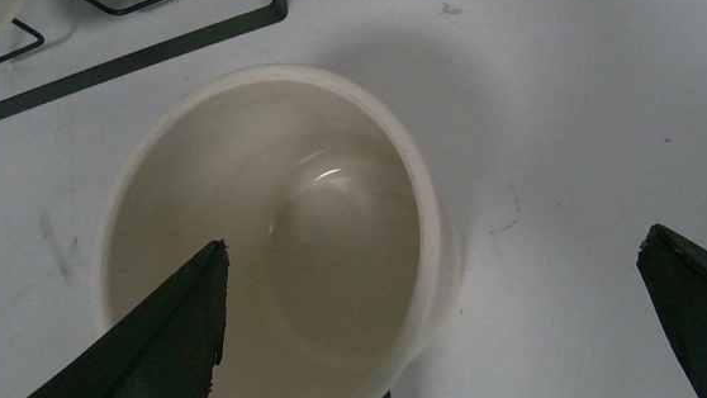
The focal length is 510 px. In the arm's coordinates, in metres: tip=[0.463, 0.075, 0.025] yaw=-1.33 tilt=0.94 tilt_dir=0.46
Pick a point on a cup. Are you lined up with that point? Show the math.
Cup: at (279, 161)
Going straight down, the gripper lands at: (428, 257)
Gap right in the image ≈ -0.072 m
Gap up in the image ≈ 0.049 m
Image right, in the arm's axes = (cos(yaw), sin(yaw)) = (cos(-1.33), sin(-1.33)) = (0.238, -0.971)
Image up, in the arm's axes = (-sin(yaw), cos(yaw)) = (0.971, 0.238)
Move = gap right × image right + gap up × image up = -0.072 × (0.238, -0.971) + 0.049 × (0.971, 0.238) = (0.030, 0.082) m
Goal = tip + move = (0.463, 0.075) + (0.030, 0.082) = (0.493, 0.157) m
Length of the move = √(0.030² + 0.082²) = 0.087 m
Lined up (within 0.02 m)? 0.087 ≥ 0.02, so no
